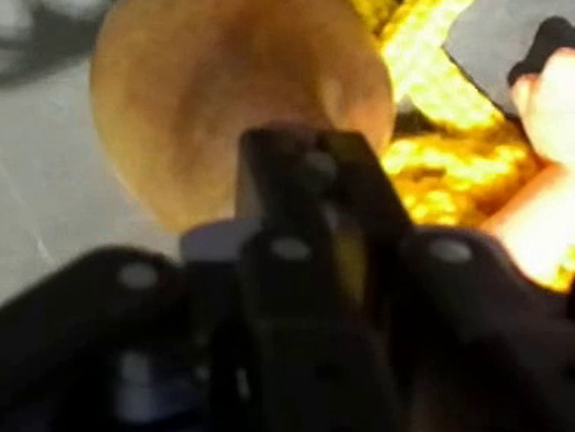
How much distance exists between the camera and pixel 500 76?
0.283 metres

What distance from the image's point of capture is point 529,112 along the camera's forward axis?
0.271 metres

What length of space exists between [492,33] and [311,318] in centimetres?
18.2

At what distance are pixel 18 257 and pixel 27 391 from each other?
220 millimetres

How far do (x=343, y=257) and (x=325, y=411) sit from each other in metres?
0.043

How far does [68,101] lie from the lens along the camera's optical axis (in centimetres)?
29.0

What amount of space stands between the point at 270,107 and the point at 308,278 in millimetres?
61

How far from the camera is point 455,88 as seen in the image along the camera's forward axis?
0.907 feet

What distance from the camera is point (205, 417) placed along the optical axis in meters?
0.127

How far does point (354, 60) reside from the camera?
19.9cm

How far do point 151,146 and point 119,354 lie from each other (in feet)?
0.270

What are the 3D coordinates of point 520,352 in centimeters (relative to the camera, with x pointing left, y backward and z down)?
(-2.1, -10.7, 1.2)

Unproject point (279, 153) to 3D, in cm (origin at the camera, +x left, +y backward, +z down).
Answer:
(0.1, -15.9, -0.9)

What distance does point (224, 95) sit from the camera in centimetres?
18.2

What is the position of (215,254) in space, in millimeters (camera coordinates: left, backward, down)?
(9, -138, 5)

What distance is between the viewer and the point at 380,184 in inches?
5.99

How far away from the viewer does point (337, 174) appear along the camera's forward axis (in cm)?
15.7
